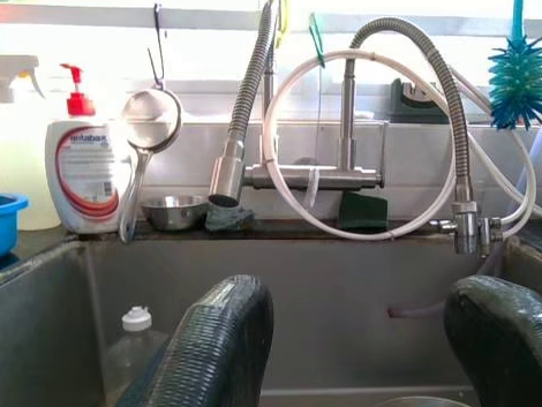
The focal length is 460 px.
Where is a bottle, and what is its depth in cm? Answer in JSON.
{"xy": [14, 126], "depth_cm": 52.4}
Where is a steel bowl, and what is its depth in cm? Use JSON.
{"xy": [168, 212], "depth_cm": 54.9}
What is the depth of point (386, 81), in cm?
63.2
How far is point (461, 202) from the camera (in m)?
0.451
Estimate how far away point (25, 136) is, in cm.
52.5
